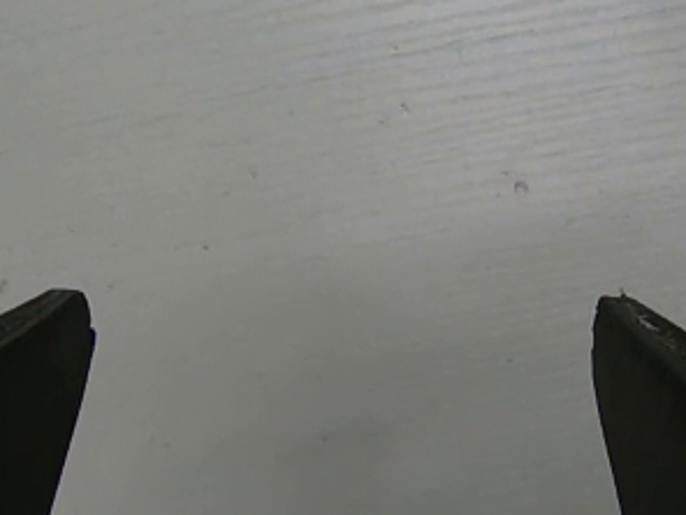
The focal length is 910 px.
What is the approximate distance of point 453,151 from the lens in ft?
0.88

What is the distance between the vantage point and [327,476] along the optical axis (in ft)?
0.93

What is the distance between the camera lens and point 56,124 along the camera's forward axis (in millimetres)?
295

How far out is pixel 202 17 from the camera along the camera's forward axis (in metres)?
0.28

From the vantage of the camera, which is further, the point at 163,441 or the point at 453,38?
the point at 163,441

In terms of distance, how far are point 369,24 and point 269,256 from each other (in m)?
0.08

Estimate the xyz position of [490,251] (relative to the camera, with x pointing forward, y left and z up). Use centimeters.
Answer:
(26.9, -4.4, 0.2)

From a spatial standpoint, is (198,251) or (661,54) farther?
(198,251)

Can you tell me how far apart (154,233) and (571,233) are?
5.07 inches

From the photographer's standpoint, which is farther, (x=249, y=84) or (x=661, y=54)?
(x=249, y=84)

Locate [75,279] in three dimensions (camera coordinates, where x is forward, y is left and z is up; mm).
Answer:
(296, 86, -7)

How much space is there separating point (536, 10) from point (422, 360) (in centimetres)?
10.9

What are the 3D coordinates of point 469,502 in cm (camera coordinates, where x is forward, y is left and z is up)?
(27.4, -3.8, -7.3)

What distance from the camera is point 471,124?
0.878 feet

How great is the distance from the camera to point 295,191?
280mm

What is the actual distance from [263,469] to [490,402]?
7.4cm

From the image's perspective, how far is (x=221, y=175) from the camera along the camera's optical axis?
284mm

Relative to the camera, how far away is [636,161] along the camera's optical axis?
0.26m

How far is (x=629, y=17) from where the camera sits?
0.842 ft

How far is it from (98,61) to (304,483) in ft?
0.49

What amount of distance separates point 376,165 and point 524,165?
4.4 cm
